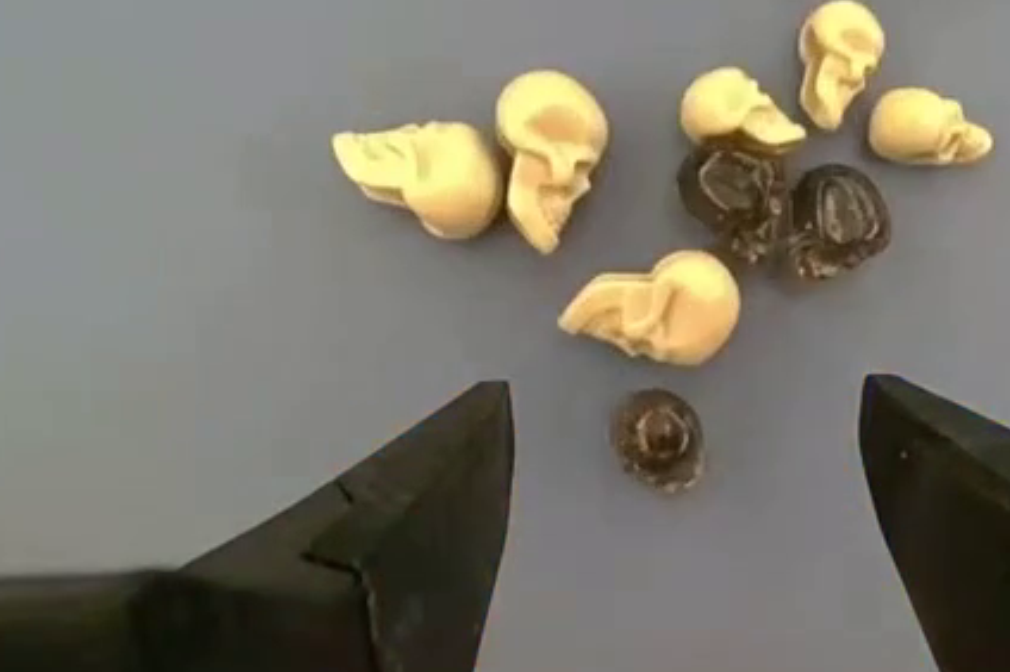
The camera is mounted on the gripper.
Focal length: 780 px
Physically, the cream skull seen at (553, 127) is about 3 centimeters in length.
